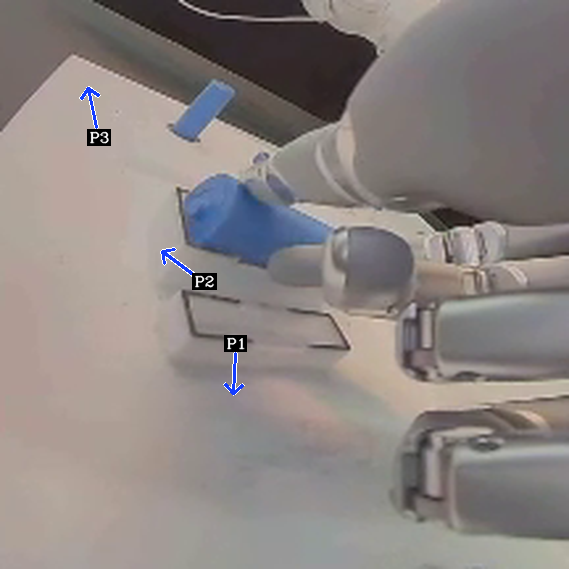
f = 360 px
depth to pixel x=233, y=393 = 11.3cm.
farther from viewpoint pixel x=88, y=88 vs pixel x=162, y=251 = Pixel x=88, y=88.
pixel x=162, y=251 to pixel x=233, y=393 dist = 6.1cm.
